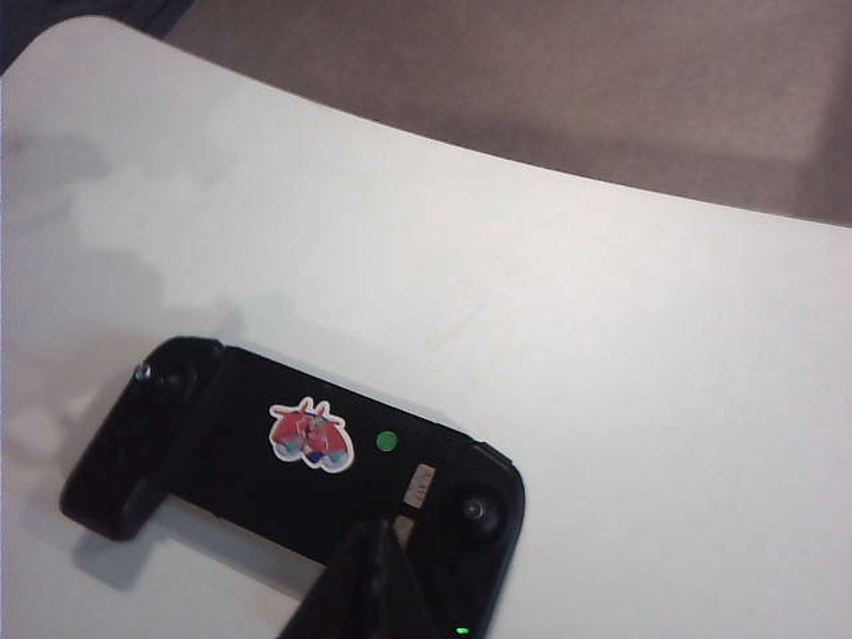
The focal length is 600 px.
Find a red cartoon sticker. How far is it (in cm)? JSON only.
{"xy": [309, 433], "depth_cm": 30.2}
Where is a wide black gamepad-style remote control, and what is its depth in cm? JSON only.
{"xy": [290, 455], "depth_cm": 29.8}
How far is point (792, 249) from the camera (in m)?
0.341
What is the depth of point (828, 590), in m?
0.273
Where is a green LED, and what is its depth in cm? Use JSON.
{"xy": [386, 439], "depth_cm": 29.8}
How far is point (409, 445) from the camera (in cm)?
29.6
